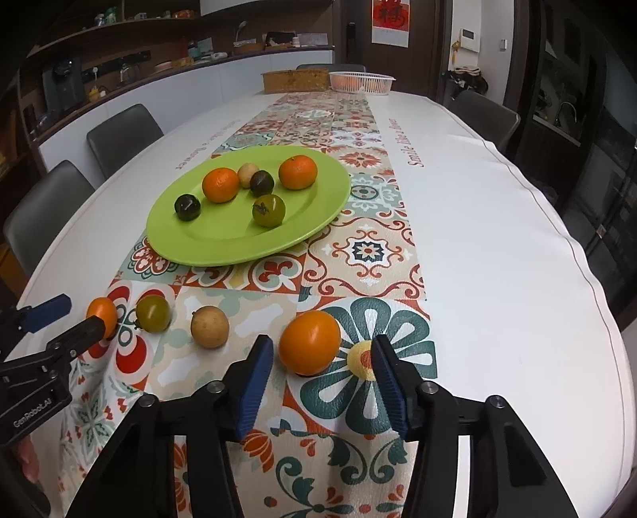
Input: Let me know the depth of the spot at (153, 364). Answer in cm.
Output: 13.6
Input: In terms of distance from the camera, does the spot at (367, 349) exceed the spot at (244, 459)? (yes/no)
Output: yes
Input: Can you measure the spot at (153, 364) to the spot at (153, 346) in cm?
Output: 1.5
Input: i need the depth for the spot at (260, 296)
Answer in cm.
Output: 17.3
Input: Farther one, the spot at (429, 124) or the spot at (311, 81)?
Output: spot at (311, 81)
